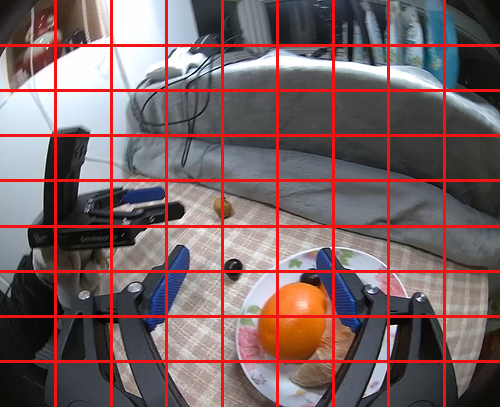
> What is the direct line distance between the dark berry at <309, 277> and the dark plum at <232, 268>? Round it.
9 cm
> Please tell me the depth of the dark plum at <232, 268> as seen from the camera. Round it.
22 cm
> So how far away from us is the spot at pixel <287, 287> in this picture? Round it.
15 cm
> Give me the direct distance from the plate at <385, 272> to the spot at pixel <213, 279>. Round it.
21 cm
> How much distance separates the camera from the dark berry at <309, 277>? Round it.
17 cm
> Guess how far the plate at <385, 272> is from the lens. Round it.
16 cm
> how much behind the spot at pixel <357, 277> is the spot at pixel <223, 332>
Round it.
9 cm
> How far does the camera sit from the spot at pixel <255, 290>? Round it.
18 cm
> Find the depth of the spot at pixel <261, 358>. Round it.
13 cm
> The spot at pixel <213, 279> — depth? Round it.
23 cm
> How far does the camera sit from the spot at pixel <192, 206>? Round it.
33 cm
